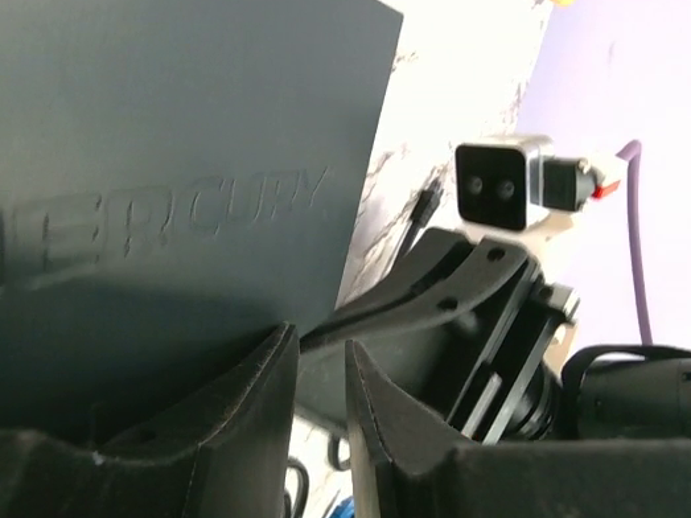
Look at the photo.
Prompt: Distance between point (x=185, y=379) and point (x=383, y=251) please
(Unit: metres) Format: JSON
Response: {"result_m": 0.200}

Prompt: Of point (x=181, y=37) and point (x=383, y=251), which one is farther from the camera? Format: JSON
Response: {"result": "point (x=383, y=251)"}

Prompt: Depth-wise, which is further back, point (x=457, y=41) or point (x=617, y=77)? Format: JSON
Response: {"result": "point (x=617, y=77)"}

